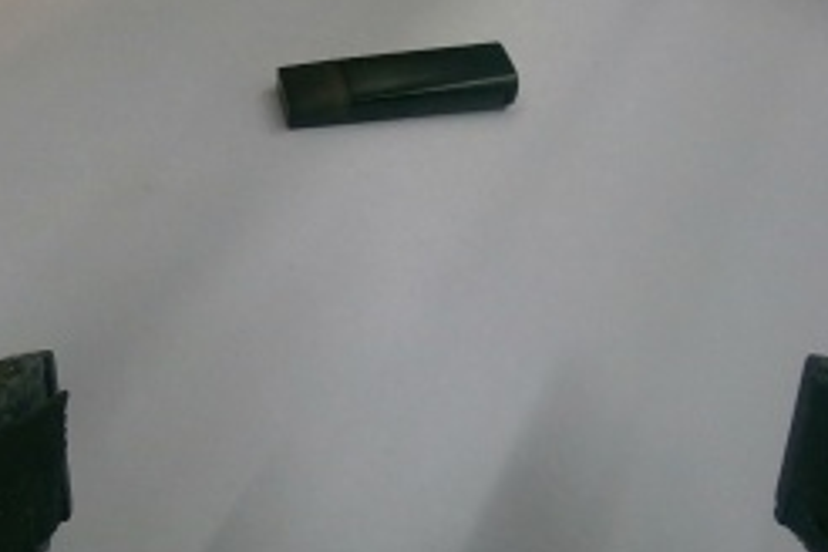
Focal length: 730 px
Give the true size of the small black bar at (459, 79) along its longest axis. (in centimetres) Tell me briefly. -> Physically, the small black bar at (459, 79) is about 6.1 cm in length.
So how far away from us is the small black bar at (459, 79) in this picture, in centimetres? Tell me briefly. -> Looking through the camera, the small black bar at (459, 79) is about 18.7 cm away.
